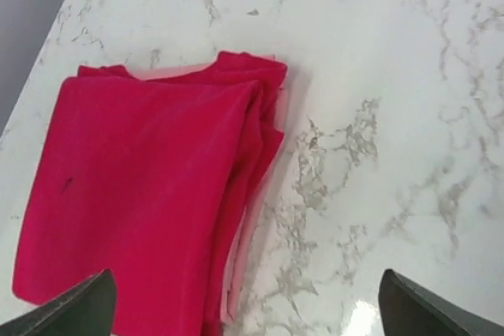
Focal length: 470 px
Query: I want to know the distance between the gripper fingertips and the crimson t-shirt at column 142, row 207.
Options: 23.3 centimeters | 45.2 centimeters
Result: 23.3 centimeters
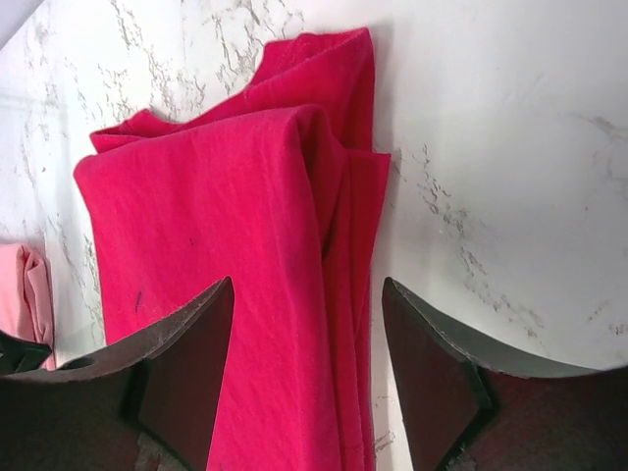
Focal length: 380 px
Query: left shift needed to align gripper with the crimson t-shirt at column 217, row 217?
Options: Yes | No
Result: Yes
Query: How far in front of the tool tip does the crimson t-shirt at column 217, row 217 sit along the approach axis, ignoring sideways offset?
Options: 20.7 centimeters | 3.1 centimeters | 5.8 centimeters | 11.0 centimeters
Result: 5.8 centimeters
